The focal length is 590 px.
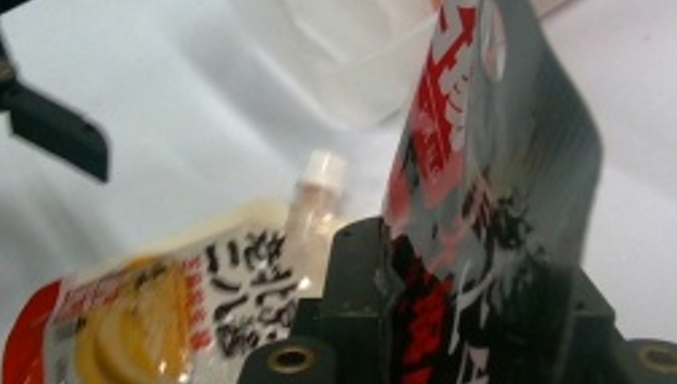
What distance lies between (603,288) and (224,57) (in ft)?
0.842

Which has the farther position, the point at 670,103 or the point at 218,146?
the point at 218,146

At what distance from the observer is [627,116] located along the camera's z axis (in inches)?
10.65

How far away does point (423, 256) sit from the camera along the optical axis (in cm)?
8.6

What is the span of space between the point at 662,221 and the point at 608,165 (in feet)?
0.120

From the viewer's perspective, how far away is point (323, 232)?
256 mm

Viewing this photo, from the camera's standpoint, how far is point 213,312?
238mm

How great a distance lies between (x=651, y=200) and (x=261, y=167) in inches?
7.30

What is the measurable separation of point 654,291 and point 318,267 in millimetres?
136

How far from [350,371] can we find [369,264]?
20mm

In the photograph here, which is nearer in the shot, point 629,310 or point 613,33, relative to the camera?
point 629,310

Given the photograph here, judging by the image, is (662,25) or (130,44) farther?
(130,44)

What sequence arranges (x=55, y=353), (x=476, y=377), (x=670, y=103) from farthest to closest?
1. (x=670, y=103)
2. (x=55, y=353)
3. (x=476, y=377)

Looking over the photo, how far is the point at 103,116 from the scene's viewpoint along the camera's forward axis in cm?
35.9

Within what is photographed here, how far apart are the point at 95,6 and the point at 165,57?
0.099 meters

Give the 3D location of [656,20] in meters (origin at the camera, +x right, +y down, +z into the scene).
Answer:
(0.171, -0.092, 0.305)

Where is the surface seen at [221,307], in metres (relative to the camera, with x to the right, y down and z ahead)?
(-0.047, 0.047, 0.239)

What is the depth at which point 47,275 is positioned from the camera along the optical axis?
295mm

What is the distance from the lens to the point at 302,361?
2.88 inches

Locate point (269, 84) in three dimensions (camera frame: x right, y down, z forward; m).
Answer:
(-0.038, -0.061, 0.344)

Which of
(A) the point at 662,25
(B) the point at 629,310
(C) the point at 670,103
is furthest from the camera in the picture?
(A) the point at 662,25

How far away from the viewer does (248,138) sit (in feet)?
1.054

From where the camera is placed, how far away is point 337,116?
0.307m
